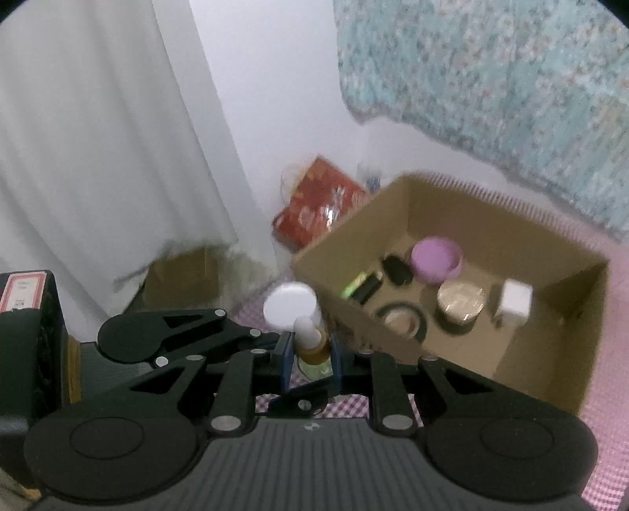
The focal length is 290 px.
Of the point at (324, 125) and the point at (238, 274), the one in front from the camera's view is the point at (324, 125).
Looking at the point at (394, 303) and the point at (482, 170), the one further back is the point at (482, 170).
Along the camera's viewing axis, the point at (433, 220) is 38.7 cm out.
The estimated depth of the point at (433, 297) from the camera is 35.5 cm.
